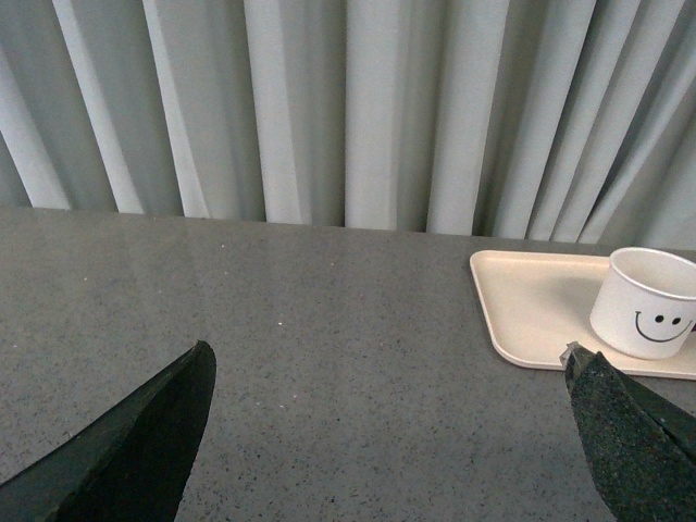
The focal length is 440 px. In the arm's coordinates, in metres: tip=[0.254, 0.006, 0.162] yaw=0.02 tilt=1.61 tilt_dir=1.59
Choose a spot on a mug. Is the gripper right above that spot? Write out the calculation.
Mug: at (644, 310)
Spot straight below the gripper: below the image
Offset right in the image ≈ 0.274 m
Offset up in the image ≈ 0.257 m
Image right, in the arm's axes = (cos(yaw), sin(yaw)) = (cos(0.02), sin(0.02)) = (1.000, 0.020)
Image up, in the arm's axes = (-sin(yaw), cos(yaw)) = (-0.020, 1.000)
Move = offset right × image right + offset up × image up = 0.274 × (1.000, 0.020) + 0.257 × (-0.020, 1.000) = (0.269, 0.262) m
Target = tip + move = (0.254, 0.006) + (0.269, 0.262) = (0.523, 0.268) m
Length of the move = √(0.269² + 0.262²) = 0.376 m
Lined up (within 0.02 m)? 0.376 ≥ 0.02, so no
